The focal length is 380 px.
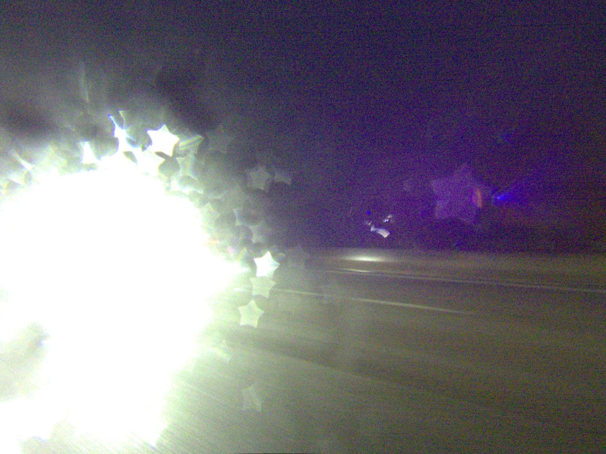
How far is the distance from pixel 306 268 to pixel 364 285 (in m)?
4.75

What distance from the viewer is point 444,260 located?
11.7m

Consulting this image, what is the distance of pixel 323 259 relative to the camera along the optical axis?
14.2m

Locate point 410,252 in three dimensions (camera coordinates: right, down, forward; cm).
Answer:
(344, 81, 1234)

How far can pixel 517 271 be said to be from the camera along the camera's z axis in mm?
10503

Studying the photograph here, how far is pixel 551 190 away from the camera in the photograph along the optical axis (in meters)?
32.6

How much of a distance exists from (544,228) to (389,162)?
649 inches

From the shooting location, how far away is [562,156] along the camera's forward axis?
32288 millimetres

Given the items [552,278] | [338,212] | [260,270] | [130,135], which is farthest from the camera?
[338,212]

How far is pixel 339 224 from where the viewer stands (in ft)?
151

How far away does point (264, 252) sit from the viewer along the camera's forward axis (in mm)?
16074

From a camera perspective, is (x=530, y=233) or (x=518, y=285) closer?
(x=518, y=285)

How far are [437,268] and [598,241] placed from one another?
186 inches

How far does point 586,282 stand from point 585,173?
28.4 metres

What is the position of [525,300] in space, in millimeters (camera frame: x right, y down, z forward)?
(4264, 1380, 7557)

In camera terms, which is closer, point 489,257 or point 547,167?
point 489,257

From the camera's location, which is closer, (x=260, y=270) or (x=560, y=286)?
(x=560, y=286)

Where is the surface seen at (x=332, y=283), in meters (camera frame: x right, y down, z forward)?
(0.77, 1.46, 10.01)

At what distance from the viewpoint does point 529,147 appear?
107ft

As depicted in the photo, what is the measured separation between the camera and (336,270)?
13.2m

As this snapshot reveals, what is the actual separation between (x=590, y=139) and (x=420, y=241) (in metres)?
26.2

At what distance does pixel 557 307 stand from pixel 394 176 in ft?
122

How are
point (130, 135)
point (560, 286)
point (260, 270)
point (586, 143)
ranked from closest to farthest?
1. point (130, 135)
2. point (560, 286)
3. point (260, 270)
4. point (586, 143)
